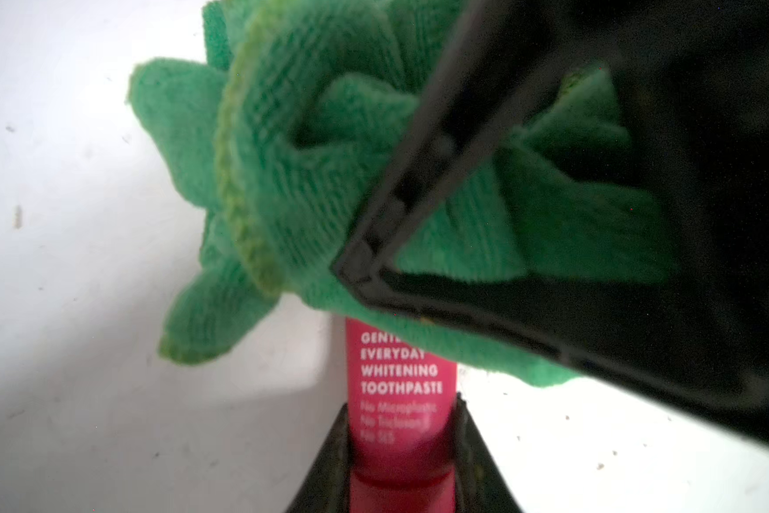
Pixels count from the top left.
(1) In the wrist view, how should the gripper be shifted to sit in line with the red toothpaste tube at 400,375, in cm? A rough figure will do. Return JSON. Positive means right and up.
Solution: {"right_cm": 0, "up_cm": 2}
(2) Find the distance between the red toothpaste tube at 400,375 and the camera. Report lengths in cm. A rough figure will do. Return JSON.
Solution: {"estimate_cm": 8}
